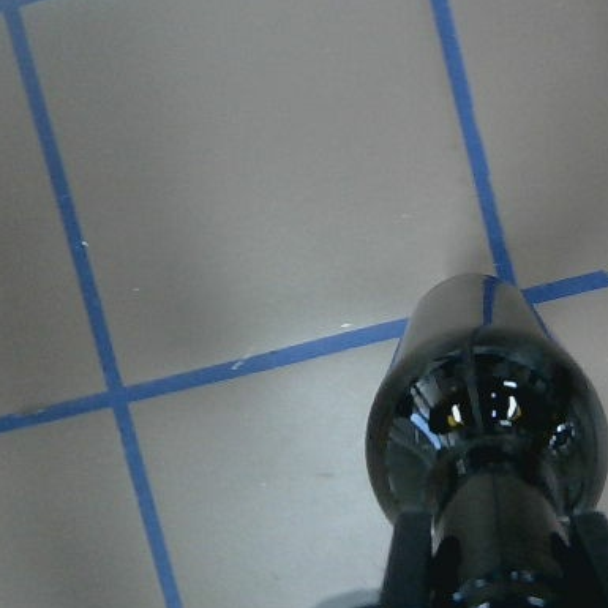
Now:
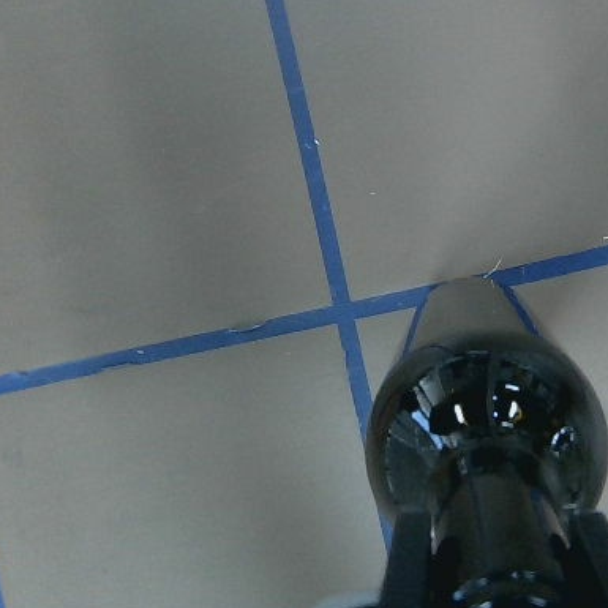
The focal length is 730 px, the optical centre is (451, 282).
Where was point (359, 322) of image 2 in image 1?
[131, 406]
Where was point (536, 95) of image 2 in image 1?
[278, 200]
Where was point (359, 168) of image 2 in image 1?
[124, 267]
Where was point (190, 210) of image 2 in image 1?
out of view
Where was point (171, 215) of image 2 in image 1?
out of view
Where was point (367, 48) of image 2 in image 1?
[126, 158]
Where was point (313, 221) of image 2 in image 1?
[86, 316]
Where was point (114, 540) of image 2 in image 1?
out of view
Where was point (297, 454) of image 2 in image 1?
[83, 524]
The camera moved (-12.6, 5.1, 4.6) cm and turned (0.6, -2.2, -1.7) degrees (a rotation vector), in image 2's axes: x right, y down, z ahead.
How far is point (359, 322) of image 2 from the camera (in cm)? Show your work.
Match in image 1: (131, 406)
Lens distortion: small
Without the rotation = (131, 406) rotated by (-0.6, 2.2, 1.7) degrees = (160, 403)
Disparity in x = 160 - 359 = -199 px
Pixels from centre = 160 - 451 = -291 px
Depth = (focal length × move right - pixels from centre × move ahead) / disparity = (730 × (-12.6) - (-291) × 4.6) / (-199) = (-9198 - (-1338.6)) / (-199) = -7859.4 / (-199) = 39.5 cm
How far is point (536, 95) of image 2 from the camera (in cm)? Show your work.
Match in image 1: (278, 200)
Lens distortion: small
Without the rotation = (278, 200) rotated by (-0.6, 2.2, 1.7) degrees = (310, 204)
Disparity in x = 310 - 536 = -226 px
Pixels from centre = 310 - 451 = -141 px
Depth = (focal length × move right - pixels from centre × move ahead) / disparity = (730 × (-12.6) - (-141) × 4.6) / (-226) = (-9198 - (-648.6)) / (-226) = -8549.4 / (-226) = 37.8 cm
